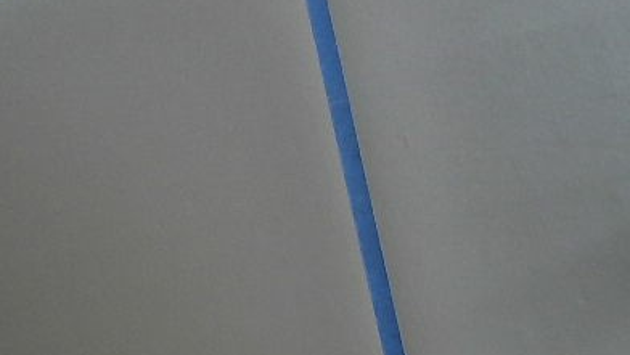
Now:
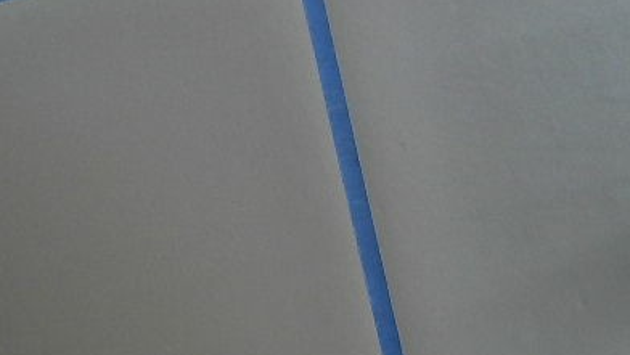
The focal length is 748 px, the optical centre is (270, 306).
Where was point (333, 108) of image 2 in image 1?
[335, 102]
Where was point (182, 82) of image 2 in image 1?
[183, 76]
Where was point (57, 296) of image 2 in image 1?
[56, 290]
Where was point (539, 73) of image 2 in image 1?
[541, 68]
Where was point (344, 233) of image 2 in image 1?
[345, 228]
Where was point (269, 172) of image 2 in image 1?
[270, 167]
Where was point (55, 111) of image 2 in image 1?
[55, 104]
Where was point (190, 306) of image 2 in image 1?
[190, 300]
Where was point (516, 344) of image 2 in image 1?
[517, 340]
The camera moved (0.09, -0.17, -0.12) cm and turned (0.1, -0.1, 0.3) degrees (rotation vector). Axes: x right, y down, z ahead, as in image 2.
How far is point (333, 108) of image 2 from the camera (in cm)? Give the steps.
In image 1: (335, 102)
Lens distortion: small
Without the rotation = (335, 102) rotated by (-0.1, 0.1, -0.3) degrees = (335, 103)
Disparity in y = 103 - 108 = -5 px, too small to triangulate
Estimated depth ≈ 36.1 cm
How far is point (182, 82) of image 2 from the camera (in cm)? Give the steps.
In image 1: (183, 76)
Lens distortion: small
Without the rotation = (183, 76) rotated by (-0.1, 0.1, -0.3) degrees = (183, 78)
Disparity in y = 78 - 82 = -4 px, too small to triangulate
Estimated depth ≈ 36.3 cm
